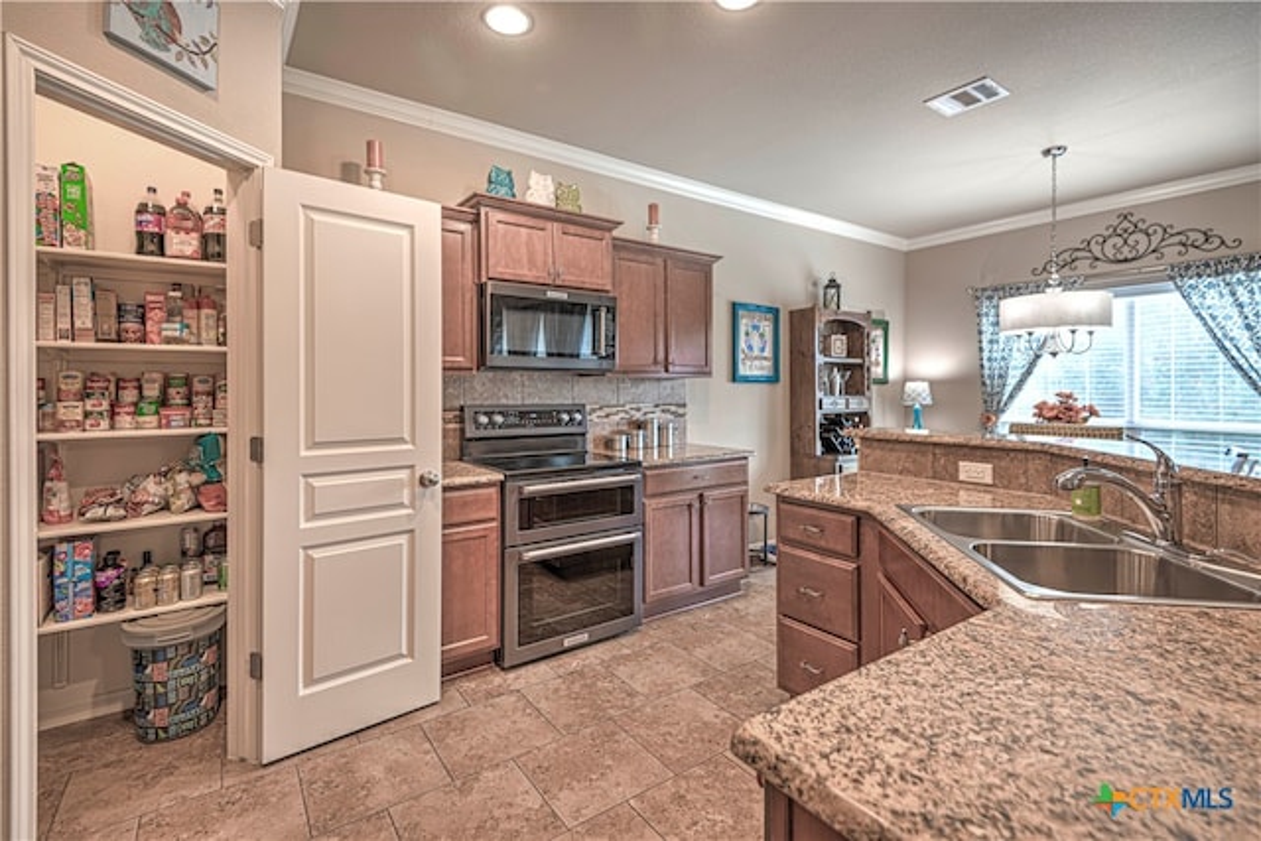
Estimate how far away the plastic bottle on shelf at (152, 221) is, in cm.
228.3
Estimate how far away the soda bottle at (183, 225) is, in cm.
231.6
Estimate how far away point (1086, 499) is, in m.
1.735
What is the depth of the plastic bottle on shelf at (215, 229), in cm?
237.7
